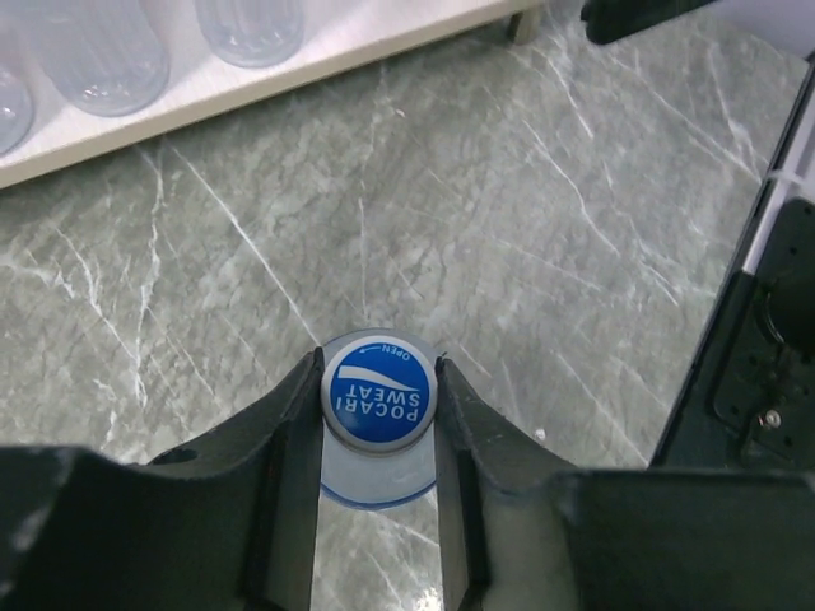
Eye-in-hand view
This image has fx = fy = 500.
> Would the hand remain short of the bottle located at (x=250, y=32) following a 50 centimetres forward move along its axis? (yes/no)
no
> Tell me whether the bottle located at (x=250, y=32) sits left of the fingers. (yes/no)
yes
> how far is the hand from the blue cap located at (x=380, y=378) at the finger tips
2.7 centimetres, roughly.
